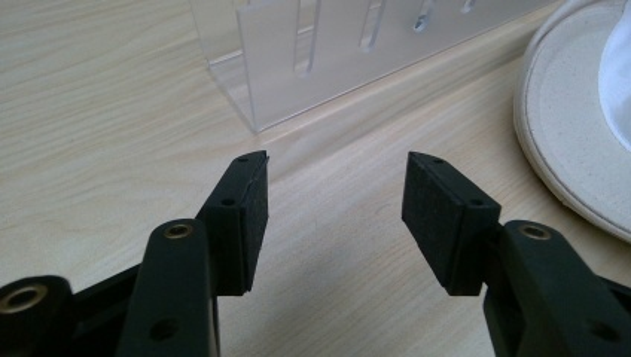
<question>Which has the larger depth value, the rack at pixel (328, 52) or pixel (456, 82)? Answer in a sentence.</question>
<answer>Checking the rack at pixel (328, 52) against pixel (456, 82), the farther from the camera turns out to be pixel (456, 82).</answer>
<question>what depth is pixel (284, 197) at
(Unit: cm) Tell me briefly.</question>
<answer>The camera depth at pixel (284, 197) is 15.0cm.</answer>
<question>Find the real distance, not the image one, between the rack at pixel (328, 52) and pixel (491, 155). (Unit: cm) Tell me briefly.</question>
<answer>From the rack at pixel (328, 52) to pixel (491, 155) it is 10.1cm.</answer>
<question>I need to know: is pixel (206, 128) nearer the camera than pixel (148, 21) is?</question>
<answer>yes</answer>
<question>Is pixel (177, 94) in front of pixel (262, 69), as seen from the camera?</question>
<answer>no</answer>
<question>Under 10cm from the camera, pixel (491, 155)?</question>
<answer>no</answer>
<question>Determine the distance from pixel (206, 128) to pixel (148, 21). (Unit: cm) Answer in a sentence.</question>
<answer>In the real scene, pixel (206, 128) and pixel (148, 21) are separated by 10.8cm, point to point.</answer>
